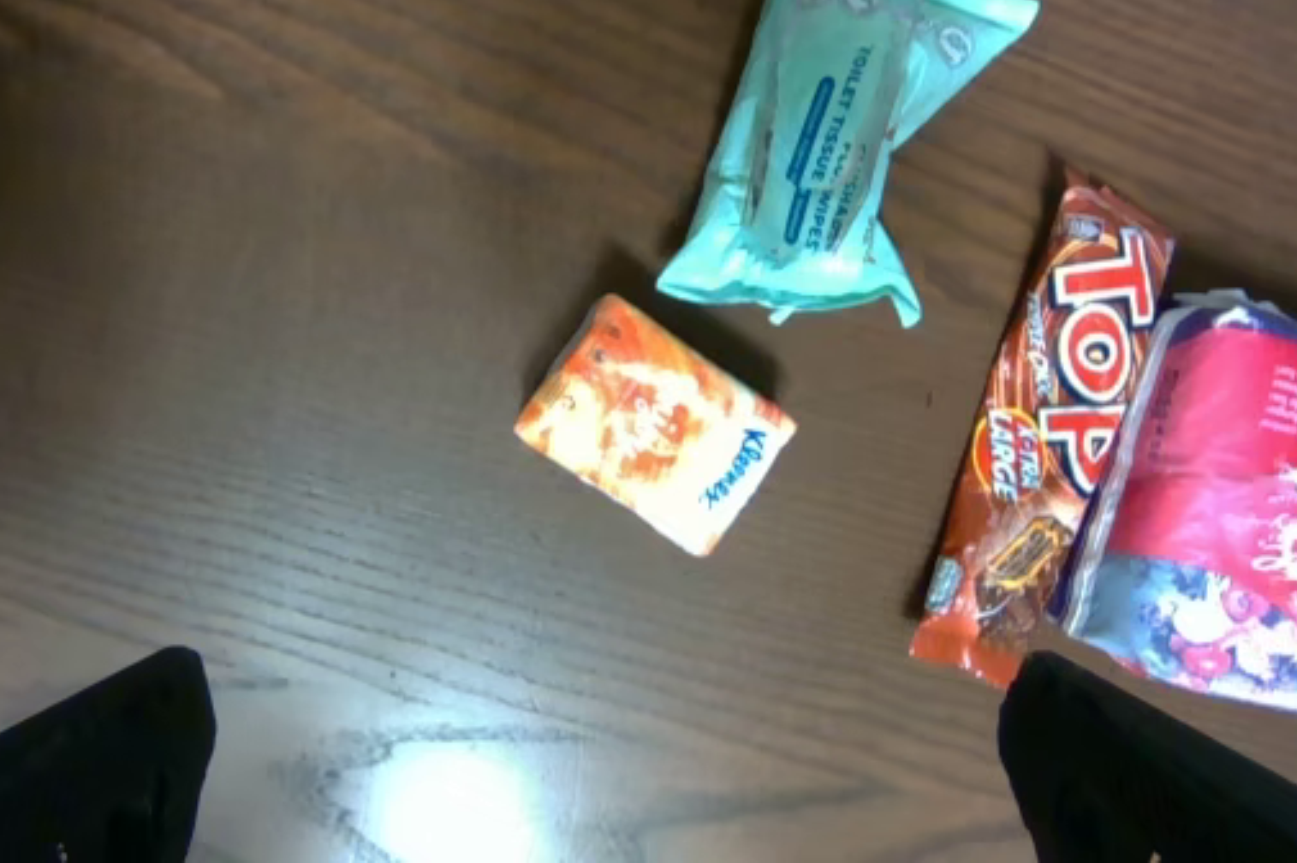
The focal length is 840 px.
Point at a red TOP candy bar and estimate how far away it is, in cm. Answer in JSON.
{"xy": [1049, 427], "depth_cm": 28.6}
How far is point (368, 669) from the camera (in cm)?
28.4
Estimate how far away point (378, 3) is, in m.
0.265
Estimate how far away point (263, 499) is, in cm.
27.5
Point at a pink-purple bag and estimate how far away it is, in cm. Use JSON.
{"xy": [1280, 504], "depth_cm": 25.2}
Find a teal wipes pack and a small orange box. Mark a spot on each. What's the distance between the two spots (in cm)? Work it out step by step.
Teal wipes pack: pixel (833, 129), depth ≈ 24.3 cm
Small orange box: pixel (656, 422), depth ≈ 25.6 cm
Difference in the image plane ≈ 10.0 cm
Depth difference = 25.6 - 24.3 = 1.3 cm
Total distance = √(difference in the image plane² + depth difference²) = √(10.0² + 1.3²) = 10.1 cm
